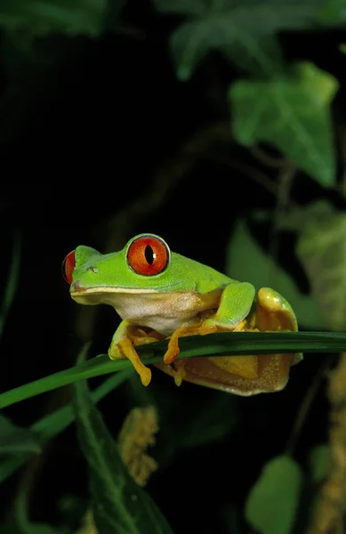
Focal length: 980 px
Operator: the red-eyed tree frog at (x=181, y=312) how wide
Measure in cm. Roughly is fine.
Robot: 3 cm
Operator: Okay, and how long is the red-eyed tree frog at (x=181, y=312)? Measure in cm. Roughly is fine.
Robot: 5 cm
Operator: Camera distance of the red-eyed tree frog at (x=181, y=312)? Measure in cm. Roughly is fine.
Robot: 22 cm
